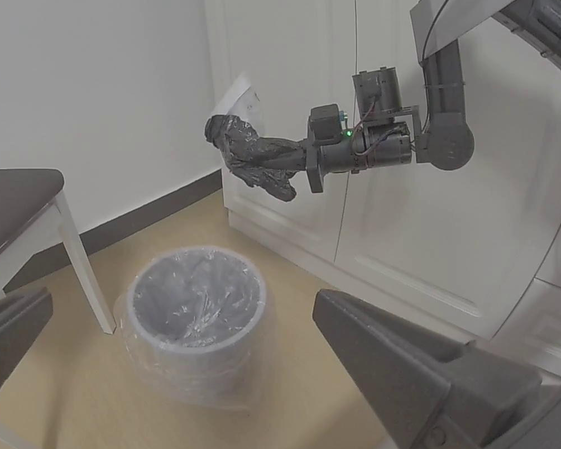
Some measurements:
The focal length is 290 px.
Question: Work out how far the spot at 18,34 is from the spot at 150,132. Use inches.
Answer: 19.6

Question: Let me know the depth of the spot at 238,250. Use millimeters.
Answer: 924

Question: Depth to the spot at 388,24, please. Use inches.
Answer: 15.9

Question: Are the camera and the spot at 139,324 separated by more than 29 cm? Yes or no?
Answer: yes

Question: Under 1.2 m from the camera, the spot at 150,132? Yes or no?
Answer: yes

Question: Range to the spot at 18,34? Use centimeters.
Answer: 38.6

